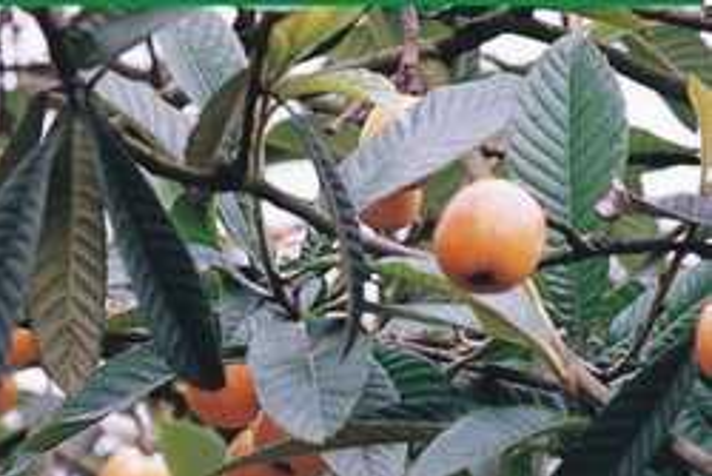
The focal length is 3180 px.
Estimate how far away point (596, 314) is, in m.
1.219
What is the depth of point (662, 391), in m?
1.124
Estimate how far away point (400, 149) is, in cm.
117.4
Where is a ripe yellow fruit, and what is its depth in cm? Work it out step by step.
Position in the image: (491, 235)
Edges: (451, 277), (528, 192)
Apparent size = √((528 - 451)² + (277 - 192)²) = 115 px
True size ≈ 4.0 cm
Distance = focal length · true size / apparent size = 3180 · 4.0 / 115 = 110.6 cm
